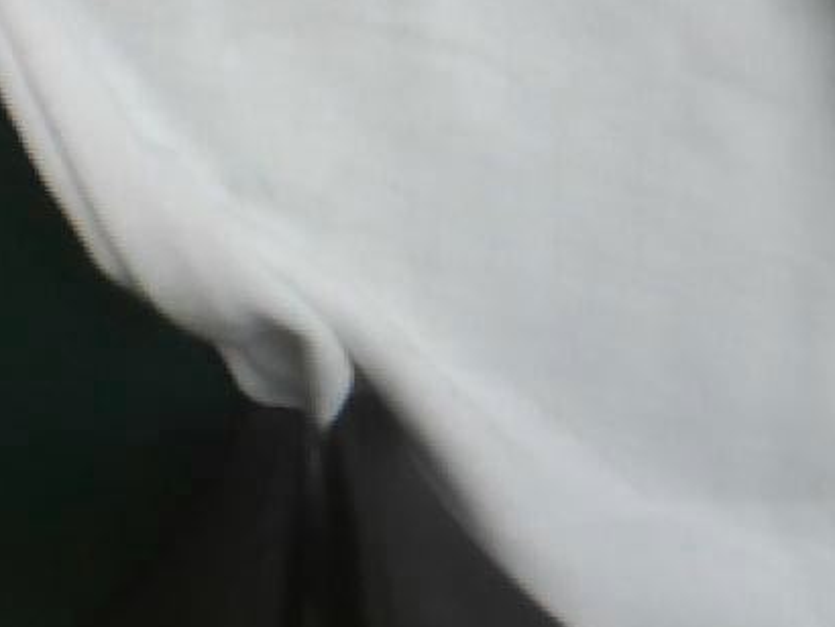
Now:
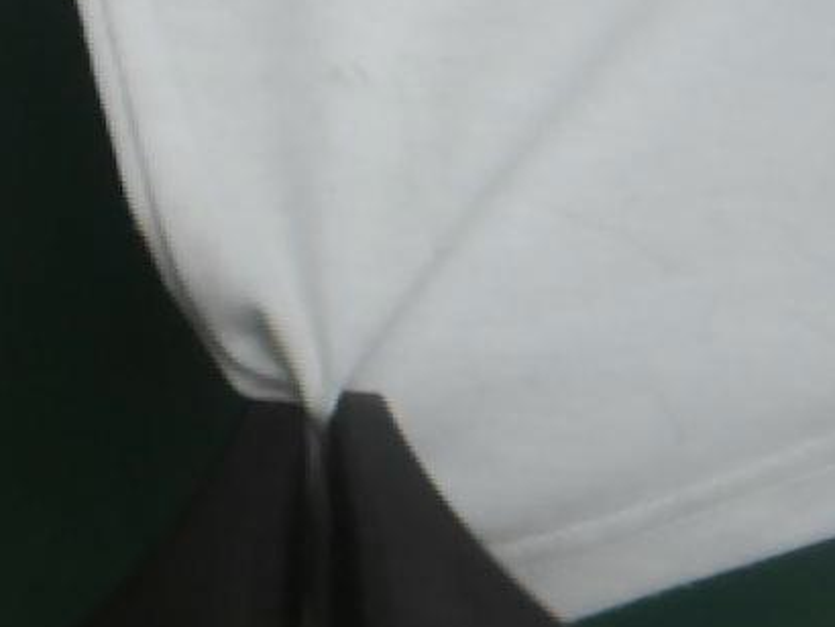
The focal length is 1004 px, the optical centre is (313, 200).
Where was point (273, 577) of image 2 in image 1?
on the gripper
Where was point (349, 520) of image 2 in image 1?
on the gripper
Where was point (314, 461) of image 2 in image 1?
on the gripper
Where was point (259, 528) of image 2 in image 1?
on the gripper
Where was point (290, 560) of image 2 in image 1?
on the gripper
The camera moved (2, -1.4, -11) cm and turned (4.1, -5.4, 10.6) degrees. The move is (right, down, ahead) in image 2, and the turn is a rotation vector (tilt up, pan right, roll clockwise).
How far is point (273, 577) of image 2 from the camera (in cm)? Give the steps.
In image 1: it moves with the camera, so can't triangulate
Depth ≈ 8.0 cm
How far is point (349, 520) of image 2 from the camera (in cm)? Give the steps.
In image 1: it moves with the camera, so can't triangulate
Depth ≈ 8.9 cm
